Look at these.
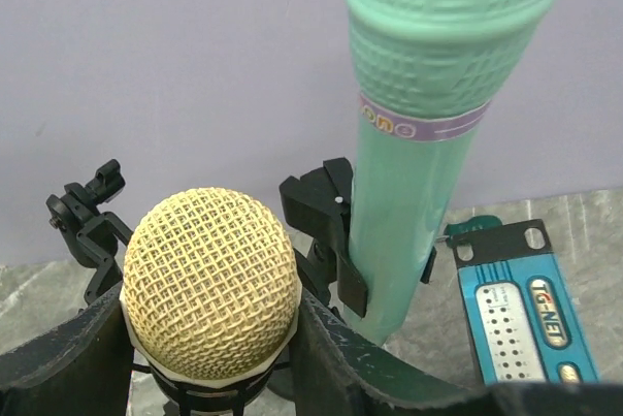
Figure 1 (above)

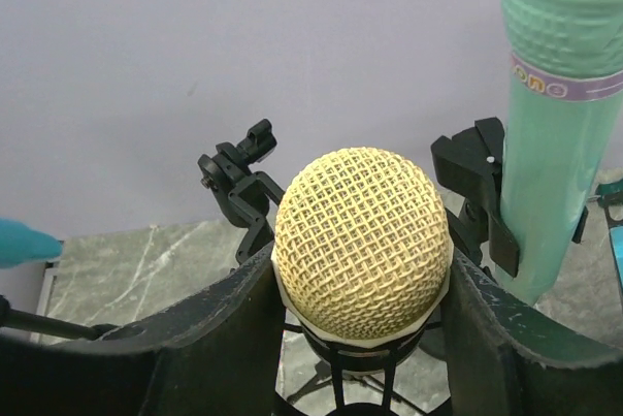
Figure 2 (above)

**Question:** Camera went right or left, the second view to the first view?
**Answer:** Right

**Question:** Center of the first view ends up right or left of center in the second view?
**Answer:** Right

